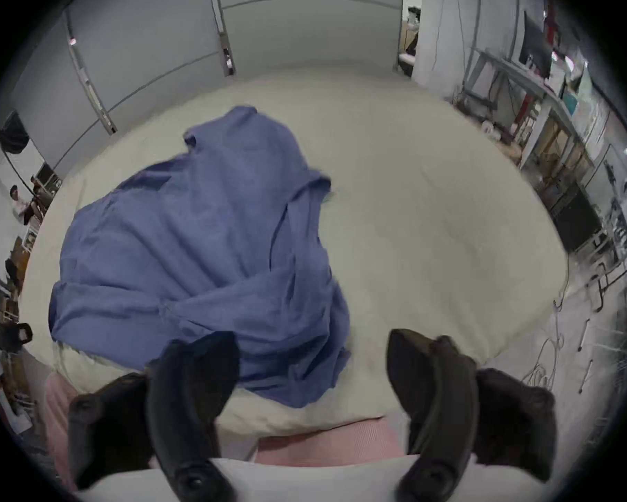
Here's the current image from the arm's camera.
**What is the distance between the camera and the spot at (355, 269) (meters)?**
Approximately 0.199 m.

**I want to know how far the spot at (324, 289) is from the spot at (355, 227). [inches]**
Approximately 3.1 in.

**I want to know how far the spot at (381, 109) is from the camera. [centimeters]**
Approximately 35.2 cm.

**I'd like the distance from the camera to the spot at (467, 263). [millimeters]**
Approximately 196 mm.

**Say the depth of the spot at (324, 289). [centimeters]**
Approximately 19.3 cm.

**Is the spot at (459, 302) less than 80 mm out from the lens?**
No.

